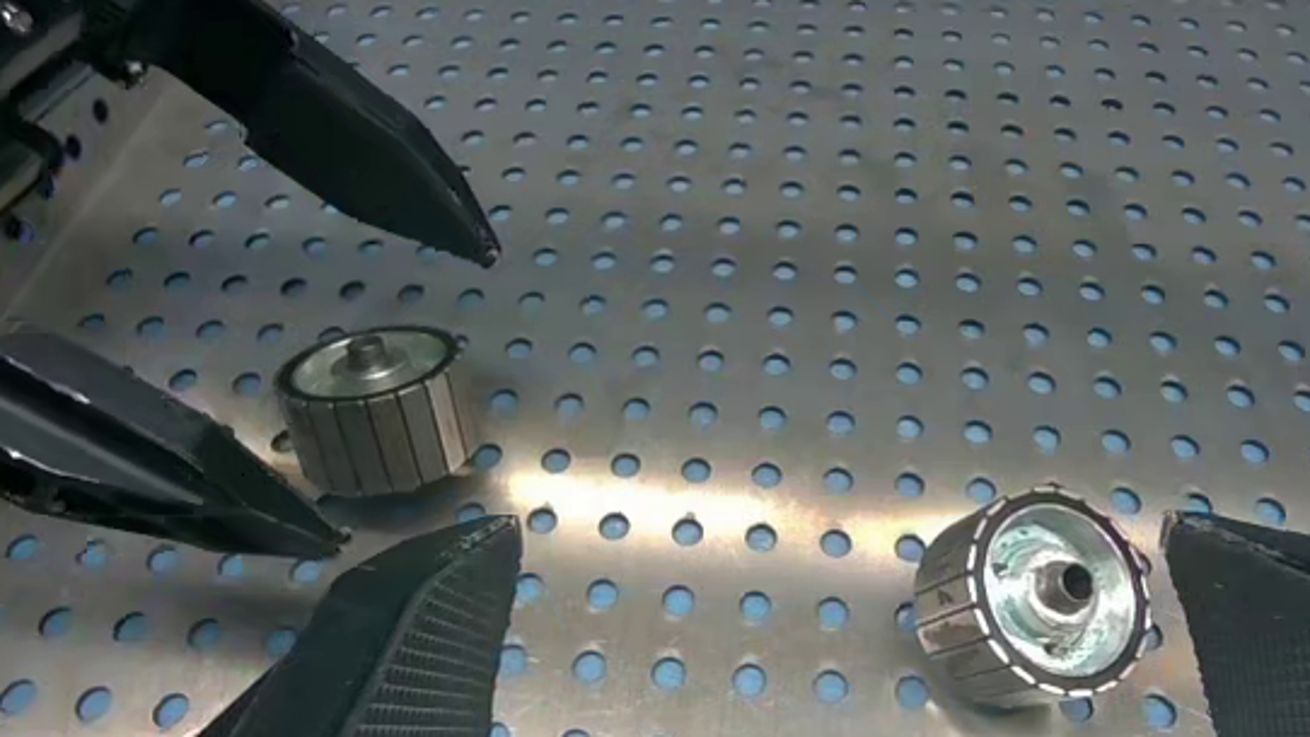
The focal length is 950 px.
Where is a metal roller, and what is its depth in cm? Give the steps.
Position in the image: (375, 402)
Endpoints: (288, 427), (467, 397)
Size in pixels = √((467 - 288)² + (427 - 397)²) = 181 px
True size ≈ 3.6 cm
Depth = focal length × true size / size in pixels = 950 × 3.6 / 181 = 18.9 cm
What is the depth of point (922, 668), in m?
0.194
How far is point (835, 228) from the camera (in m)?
0.268
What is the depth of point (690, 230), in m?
0.266
